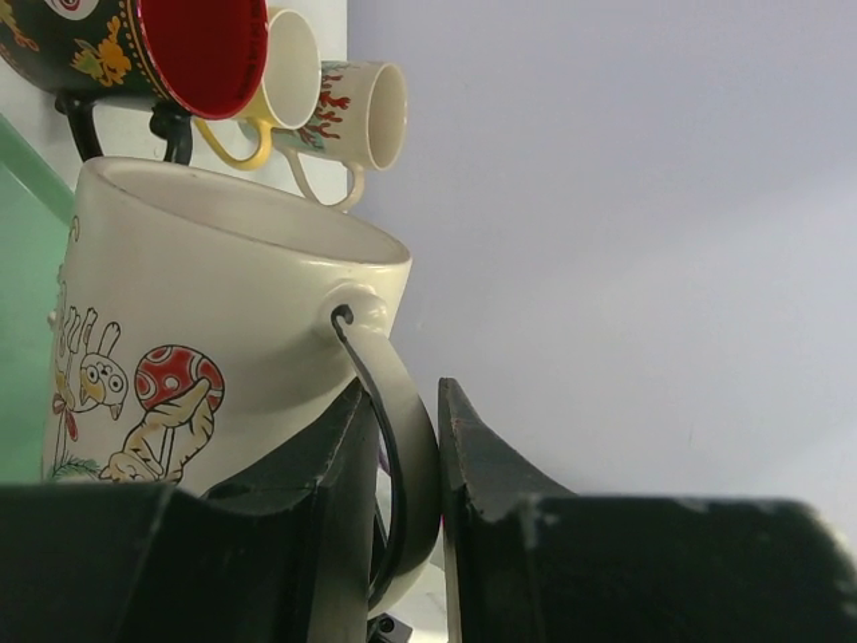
Coming at the mug @ [174, 59] from the side opposite the gripper: is that from the right or left in the image?
left
If someone accidentally deleted half the image and the mug @ [174, 59] survived, which half went, right or left?
right
Want the green flowered tray @ [36, 201] closer to the image centre? Push it from which side, right or left?
left
Panning which way, left or right, would carry the pale yellow cup @ [287, 94] out of view before it ever reaches the centre?
right
If a tag for the gripper must sit beside it facing away from the handle @ [257, 160], should it go on the gripper's right or left side?
right
